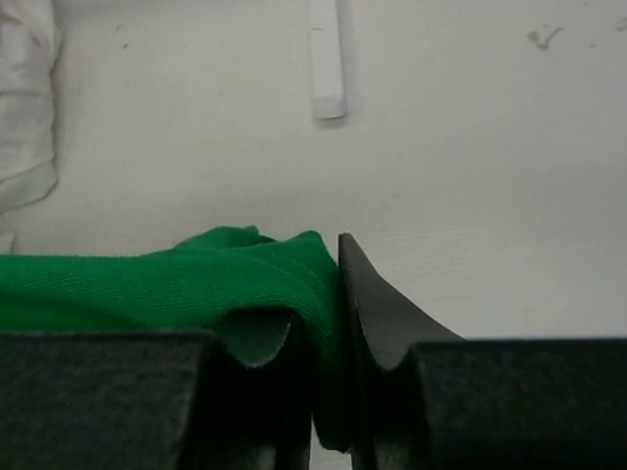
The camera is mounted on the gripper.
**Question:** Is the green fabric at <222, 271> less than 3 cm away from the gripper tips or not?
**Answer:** Nope.

